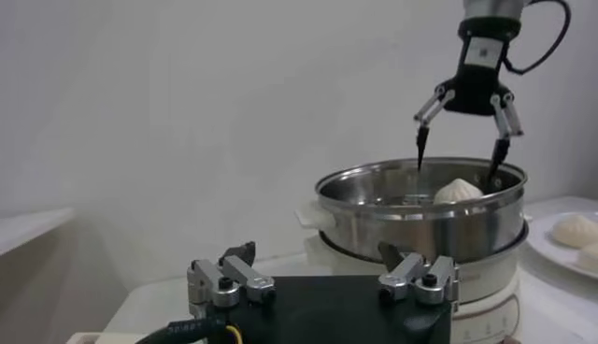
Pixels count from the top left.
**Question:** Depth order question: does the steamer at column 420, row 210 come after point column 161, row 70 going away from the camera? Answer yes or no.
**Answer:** No.

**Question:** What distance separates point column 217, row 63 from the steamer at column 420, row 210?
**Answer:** 52.1 centimeters.

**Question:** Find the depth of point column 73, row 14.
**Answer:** 58.5 centimeters.

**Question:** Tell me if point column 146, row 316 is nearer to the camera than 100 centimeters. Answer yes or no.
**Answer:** Yes.

